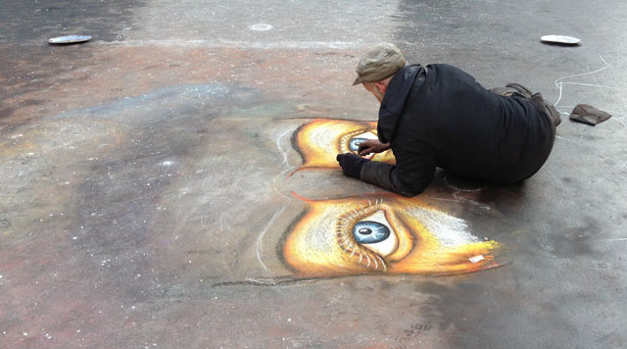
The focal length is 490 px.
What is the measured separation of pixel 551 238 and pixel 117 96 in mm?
3842

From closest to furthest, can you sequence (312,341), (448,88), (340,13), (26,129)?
1. (312,341)
2. (448,88)
3. (26,129)
4. (340,13)

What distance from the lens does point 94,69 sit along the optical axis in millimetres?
5312

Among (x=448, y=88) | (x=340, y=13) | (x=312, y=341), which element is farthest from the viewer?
(x=340, y=13)

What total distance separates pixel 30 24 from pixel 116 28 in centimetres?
134

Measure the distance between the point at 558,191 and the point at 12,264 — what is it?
10.5 feet

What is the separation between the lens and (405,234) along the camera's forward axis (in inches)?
109

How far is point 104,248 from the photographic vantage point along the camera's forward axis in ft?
8.98

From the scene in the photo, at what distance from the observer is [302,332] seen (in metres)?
2.20

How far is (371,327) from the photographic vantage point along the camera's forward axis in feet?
7.24

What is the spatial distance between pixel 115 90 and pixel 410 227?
10.9ft

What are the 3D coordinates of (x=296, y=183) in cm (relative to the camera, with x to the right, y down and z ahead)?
(-11, 6, 327)

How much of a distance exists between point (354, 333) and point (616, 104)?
3.45 metres

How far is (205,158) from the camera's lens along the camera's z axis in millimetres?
3592

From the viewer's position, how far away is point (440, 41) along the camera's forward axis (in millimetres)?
6102

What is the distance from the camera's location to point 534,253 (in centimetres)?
262

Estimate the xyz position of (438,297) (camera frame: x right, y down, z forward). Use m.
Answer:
(0.60, 0.59, 2.36)

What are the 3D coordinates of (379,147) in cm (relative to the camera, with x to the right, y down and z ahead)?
(44, -18, 332)

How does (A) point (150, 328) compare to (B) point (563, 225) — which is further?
(B) point (563, 225)

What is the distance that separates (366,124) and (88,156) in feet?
7.02

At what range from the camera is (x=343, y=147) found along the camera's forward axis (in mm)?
3697

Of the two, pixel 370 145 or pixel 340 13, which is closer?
pixel 370 145

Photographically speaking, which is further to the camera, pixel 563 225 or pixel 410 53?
pixel 410 53
